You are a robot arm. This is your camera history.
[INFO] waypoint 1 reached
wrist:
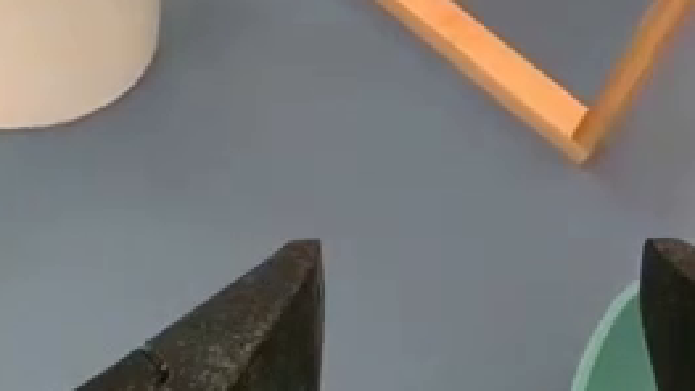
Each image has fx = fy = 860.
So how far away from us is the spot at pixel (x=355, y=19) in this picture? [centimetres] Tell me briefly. Around 34.3cm.
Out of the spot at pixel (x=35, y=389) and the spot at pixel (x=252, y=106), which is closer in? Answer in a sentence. That's the spot at pixel (x=35, y=389).
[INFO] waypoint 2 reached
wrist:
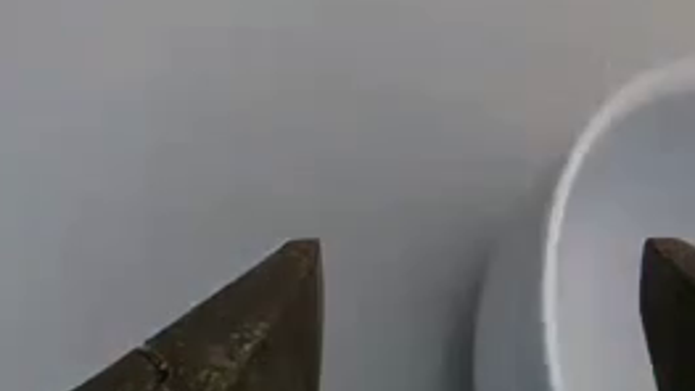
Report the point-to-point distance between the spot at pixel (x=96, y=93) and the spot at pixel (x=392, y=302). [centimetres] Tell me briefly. ~9.9cm
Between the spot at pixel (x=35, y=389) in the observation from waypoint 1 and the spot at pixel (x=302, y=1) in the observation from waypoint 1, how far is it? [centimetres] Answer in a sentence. I'd say 17.9cm.
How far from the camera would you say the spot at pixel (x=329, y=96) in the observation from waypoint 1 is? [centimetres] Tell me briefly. Estimated at 31.6cm.
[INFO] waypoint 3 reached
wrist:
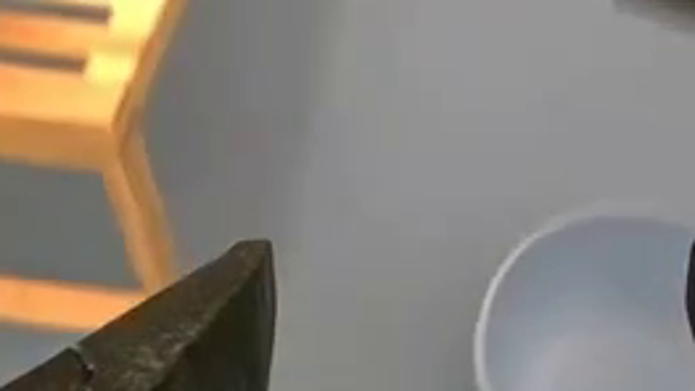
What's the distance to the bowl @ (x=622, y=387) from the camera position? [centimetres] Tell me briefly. Estimated at 40.7cm.
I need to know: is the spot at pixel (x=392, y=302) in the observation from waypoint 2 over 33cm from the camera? No
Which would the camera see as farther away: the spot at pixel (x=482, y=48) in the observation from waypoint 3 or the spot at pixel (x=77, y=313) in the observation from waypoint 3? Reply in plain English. Looks like the spot at pixel (x=482, y=48) in the observation from waypoint 3.
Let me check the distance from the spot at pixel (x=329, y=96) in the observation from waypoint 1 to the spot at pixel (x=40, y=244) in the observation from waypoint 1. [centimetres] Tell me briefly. Around 11.2cm, point to point.
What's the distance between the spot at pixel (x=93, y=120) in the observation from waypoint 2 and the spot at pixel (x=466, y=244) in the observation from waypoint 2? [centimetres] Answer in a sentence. I get 11.5cm.
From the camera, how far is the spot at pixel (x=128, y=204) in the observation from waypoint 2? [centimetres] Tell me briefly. 22.1cm, roughly.
